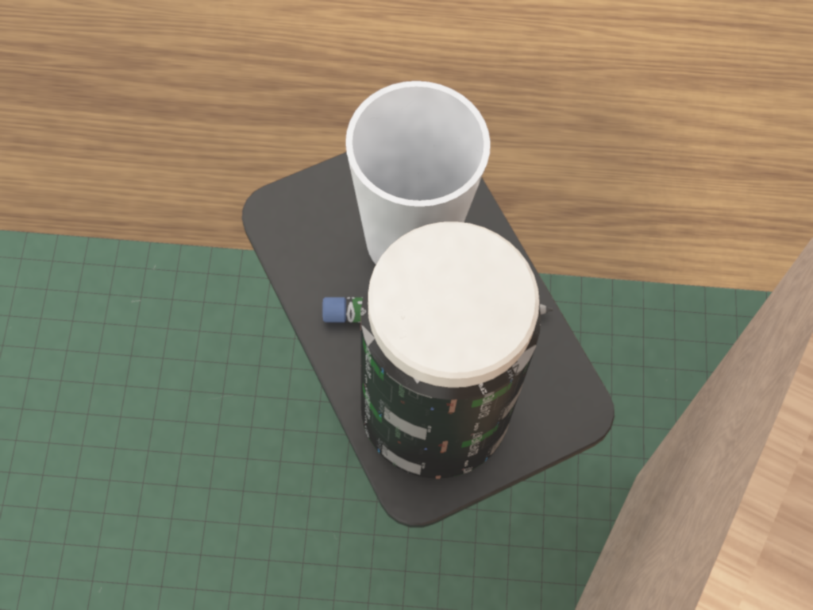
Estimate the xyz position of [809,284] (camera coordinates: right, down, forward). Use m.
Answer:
(0.146, -0.007, 0.457)

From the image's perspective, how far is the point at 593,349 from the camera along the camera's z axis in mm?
886

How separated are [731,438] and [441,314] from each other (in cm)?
14.1

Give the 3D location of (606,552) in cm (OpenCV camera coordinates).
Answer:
(12.4, 15.3, 78.3)

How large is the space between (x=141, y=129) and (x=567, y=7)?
0.621 m

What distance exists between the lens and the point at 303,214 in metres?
0.735

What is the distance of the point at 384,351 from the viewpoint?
21.61 inches

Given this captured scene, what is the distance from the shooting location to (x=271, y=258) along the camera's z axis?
0.723m

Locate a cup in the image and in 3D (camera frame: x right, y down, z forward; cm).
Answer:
[414,160], at (0.5, -8.0, 69.8)

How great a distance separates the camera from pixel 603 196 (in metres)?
1.676

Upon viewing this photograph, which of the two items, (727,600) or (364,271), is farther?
(364,271)

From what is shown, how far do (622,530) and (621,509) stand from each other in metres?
0.093

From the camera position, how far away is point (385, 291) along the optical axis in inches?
21.63

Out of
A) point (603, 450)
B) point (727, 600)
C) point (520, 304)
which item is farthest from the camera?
point (603, 450)

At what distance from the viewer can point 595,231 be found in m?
1.655

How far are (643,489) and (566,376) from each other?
0.094 meters

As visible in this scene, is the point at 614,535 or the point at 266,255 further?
the point at 614,535

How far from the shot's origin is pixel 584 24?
70.27 inches
